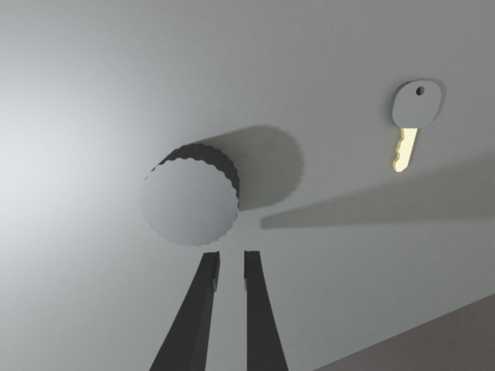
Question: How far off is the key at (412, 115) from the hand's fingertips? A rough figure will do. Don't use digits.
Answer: eleven centimetres

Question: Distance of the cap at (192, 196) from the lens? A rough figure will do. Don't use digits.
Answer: eleven centimetres

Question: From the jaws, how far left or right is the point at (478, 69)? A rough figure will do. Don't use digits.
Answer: right by twelve centimetres

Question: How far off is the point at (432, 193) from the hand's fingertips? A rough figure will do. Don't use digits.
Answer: twelve centimetres

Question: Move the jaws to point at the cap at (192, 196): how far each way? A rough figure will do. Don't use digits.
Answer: left by two centimetres, up by four centimetres

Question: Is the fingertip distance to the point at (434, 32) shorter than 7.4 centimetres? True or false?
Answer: false

